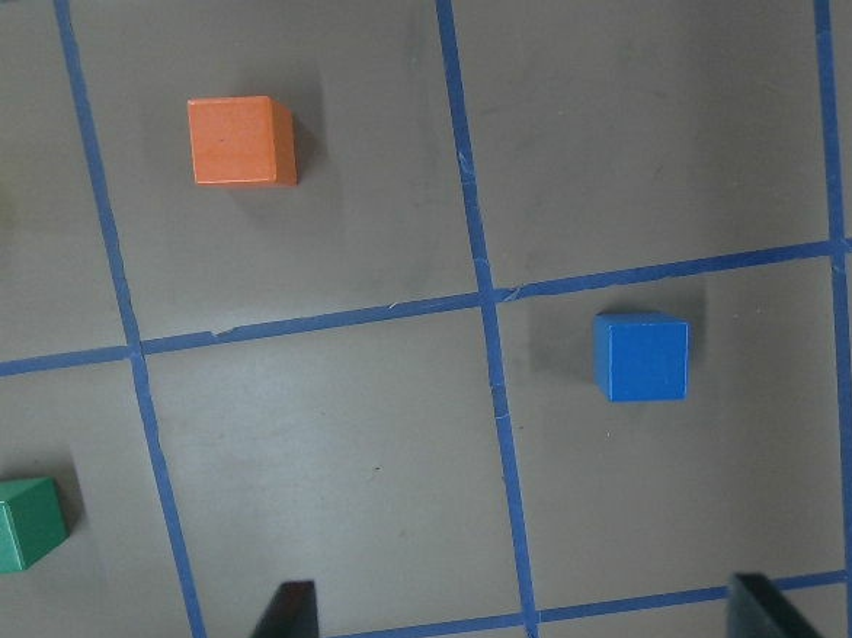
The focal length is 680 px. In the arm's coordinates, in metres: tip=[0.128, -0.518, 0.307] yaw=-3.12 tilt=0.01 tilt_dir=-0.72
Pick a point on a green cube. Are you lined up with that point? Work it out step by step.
Green cube: pixel (34, 531)
Where the gripper would land: (491, 386)
Error right in the picture ≈ -0.313 m
Error up in the picture ≈ -0.088 m
Picture right, in the arm's axes = (cos(yaw), sin(yaw)) = (cos(-3.12), sin(-3.12)) = (-1.000, -0.022)
Picture up, in the arm's axes = (-sin(yaw), cos(yaw)) = (0.022, -1.000)
Move = error right * picture right + error up * picture up = -0.313 * (-1.000, -0.022) + (-0.088) * (0.022, -1.000) = (0.311, 0.095) m
Target = tip + move = (0.128, -0.518) + (0.311, 0.095) = (0.439, -0.423) m
Length of the move = sqrt(0.311^2 + 0.095^2) = 0.325 m
Lined up (within 0.02 m)? 0.325 >= 0.02, so no
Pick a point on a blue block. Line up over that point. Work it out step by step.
Blue block: pixel (641, 349)
Where the gripper would land: (491, 386)
Error right in the picture ≈ 0.092 m
Error up in the picture ≈ 0.029 m
Picture right, in the arm's axes = (cos(yaw), sin(yaw)) = (cos(-3.12), sin(-3.12)) = (-1.000, -0.022)
Picture up, in the arm's axes = (-sin(yaw), cos(yaw)) = (0.022, -1.000)
Move = error right * picture right + error up * picture up = 0.092 * (-1.000, -0.022) + 0.029 * (0.022, -1.000) = (-0.091, -0.031) m
Target = tip + move = (0.128, -0.518) + (-0.091, -0.031) = (0.037, -0.549) m
Length of the move = sqrt((-0.091)^2 + (-0.031)^2) = 0.096 m
Lined up before the move (within 0.02 m)? 0.096 >= 0.02, so no
